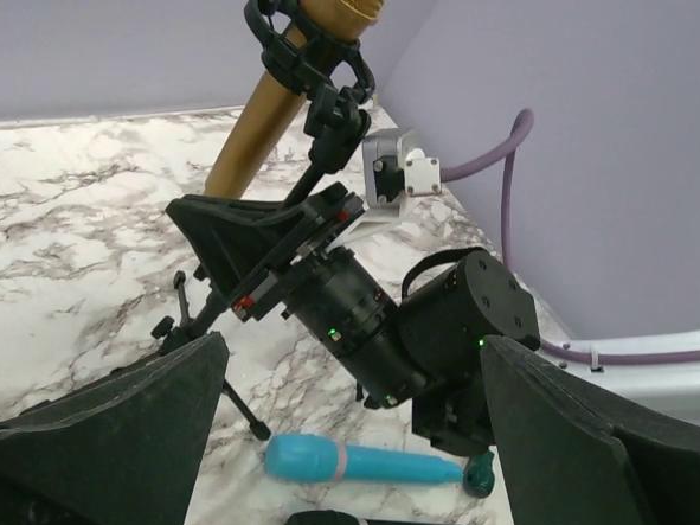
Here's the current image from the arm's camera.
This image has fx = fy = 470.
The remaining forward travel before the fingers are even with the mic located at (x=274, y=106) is 19.9 centimetres.
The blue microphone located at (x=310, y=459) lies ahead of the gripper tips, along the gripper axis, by 7.3 centimetres.
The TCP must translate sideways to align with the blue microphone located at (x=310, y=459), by 5.4 centimetres to the left.
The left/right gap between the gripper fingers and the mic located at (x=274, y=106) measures 5.9 centimetres to the left.
